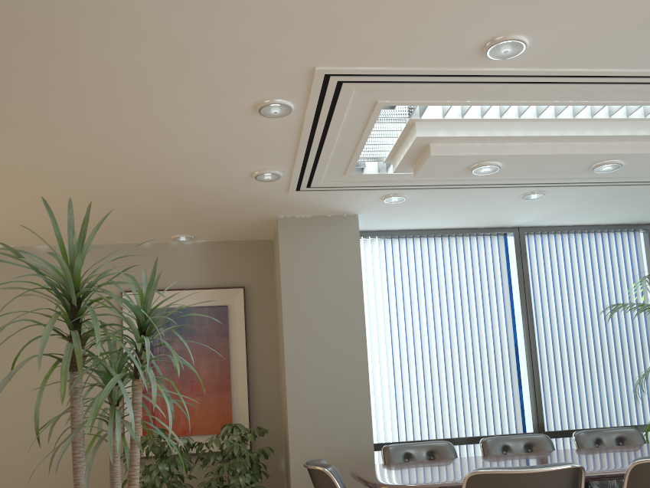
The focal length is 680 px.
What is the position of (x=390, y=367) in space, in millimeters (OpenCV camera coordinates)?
(706, 1321, 7150)

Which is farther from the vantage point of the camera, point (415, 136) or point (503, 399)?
point (503, 399)

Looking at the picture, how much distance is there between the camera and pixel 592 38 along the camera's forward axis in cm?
364

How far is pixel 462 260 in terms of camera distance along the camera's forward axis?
24.7 ft

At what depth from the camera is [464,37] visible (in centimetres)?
355

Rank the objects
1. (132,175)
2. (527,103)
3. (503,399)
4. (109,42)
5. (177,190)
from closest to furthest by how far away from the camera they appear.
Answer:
1. (109,42)
2. (527,103)
3. (132,175)
4. (177,190)
5. (503,399)

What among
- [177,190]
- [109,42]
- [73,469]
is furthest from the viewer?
[177,190]

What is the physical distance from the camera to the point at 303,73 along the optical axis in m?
3.82

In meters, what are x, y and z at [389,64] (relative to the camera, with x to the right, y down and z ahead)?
(0.35, -0.97, 3.79)

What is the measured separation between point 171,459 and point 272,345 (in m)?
1.76

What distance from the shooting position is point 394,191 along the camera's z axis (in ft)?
19.6

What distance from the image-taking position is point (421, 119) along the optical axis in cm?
454

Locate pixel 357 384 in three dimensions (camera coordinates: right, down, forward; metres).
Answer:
(0.31, 1.33, 6.30)

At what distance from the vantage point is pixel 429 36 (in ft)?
11.6

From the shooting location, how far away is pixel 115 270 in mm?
7206

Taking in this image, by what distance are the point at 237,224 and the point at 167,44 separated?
3.45m

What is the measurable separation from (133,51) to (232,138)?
1.23 m

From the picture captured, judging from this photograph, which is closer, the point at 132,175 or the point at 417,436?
the point at 132,175

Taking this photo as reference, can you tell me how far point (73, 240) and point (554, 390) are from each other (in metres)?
6.12

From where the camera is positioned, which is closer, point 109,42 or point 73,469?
point 73,469

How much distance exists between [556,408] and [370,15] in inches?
213

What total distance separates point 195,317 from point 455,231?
117 inches

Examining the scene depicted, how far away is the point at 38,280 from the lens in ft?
23.2
